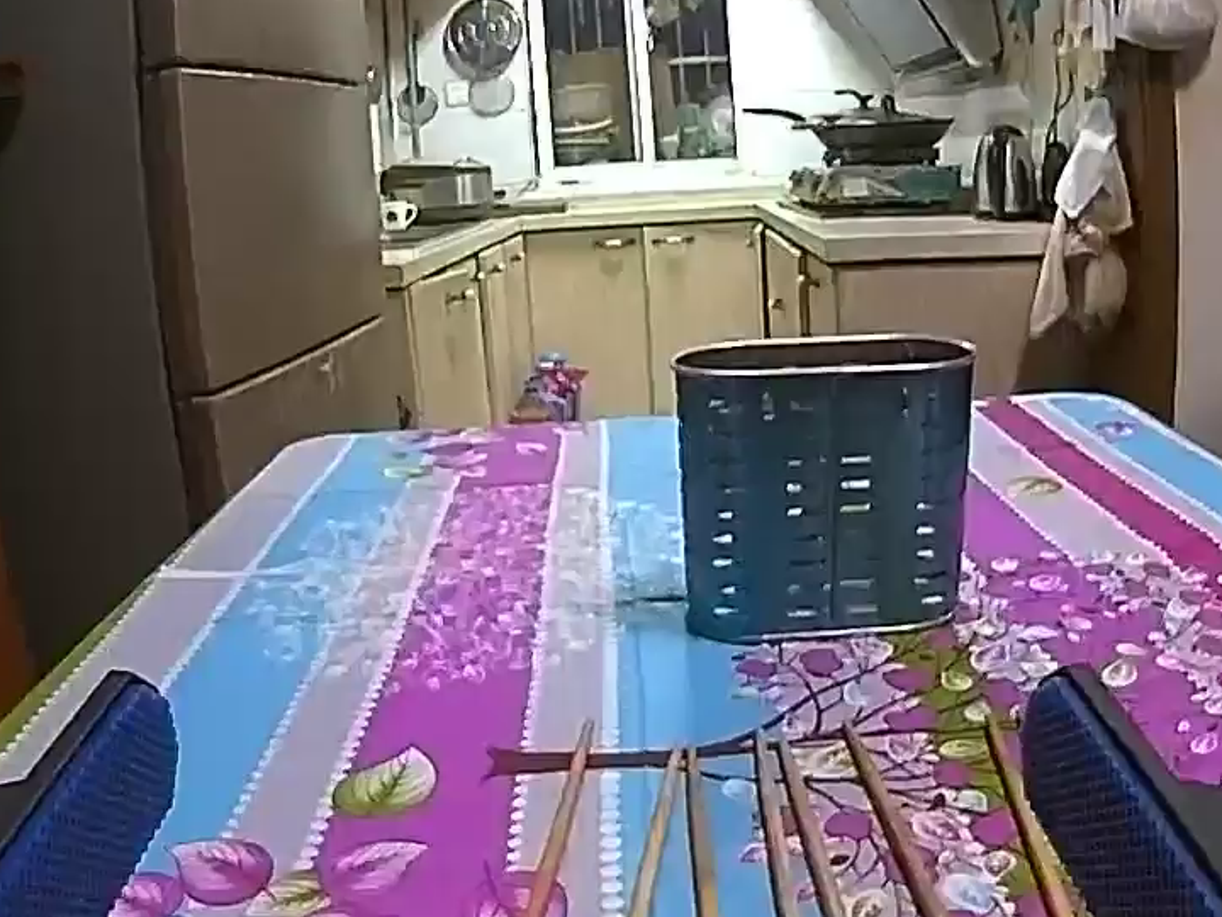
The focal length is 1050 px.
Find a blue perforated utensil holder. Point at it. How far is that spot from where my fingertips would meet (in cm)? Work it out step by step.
Where the fingertips would meet: at (589, 642), depth ≈ 13.1 cm
Blue perforated utensil holder: at (817, 449), depth ≈ 49.3 cm
Ahead = object depth − fingertip depth = 49.3 − 13.1 = 36.2 cm
Right of the fingertips ≈ 10.8 cm
Down from the fingertips ≈ 0.3 cm
Distance = √(ahead² + right² + down²) = √(36.2² + 10.8² + 0.3²) = 37.8 cm
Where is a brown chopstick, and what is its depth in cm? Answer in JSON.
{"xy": [554, 856], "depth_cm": 35.4}
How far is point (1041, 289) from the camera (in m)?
1.782
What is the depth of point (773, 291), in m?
2.914
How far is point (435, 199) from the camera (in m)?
3.263
